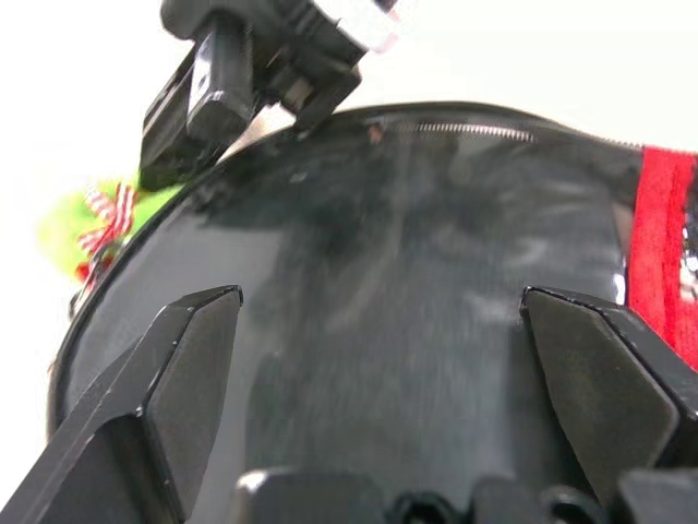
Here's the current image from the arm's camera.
The estimated depth of the spot at [51, 273] from the camera is nineteen centimetres.
Checking the spot at [644, 431] against the spot at [358, 418], the farther from the camera turns out to be the spot at [358, 418].
The range offset of the spot at [478, 117] beyond the spot at [436, 252] is two centimetres.
The depth of the spot at [265, 283] is fifteen centimetres.
